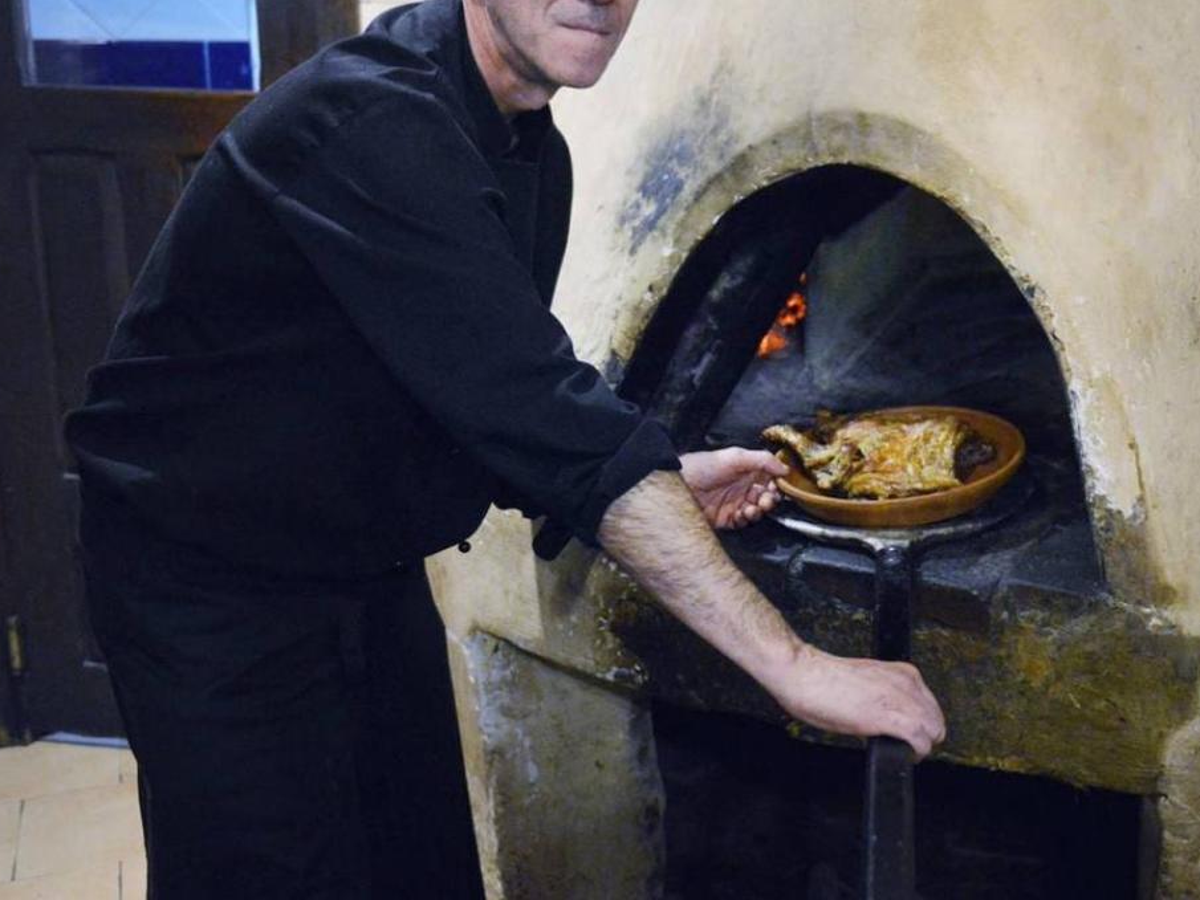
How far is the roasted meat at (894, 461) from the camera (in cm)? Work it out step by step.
Edge pixels: (768, 442), (991, 442)
Real size ≈ 37.1 cm
Apparent size = 991 - 768 = 223 px
Focal length ≈ 1410 px
Distance = focal length × real size / apparent size = 1410 × 37.1 / 223 = 234.6 cm
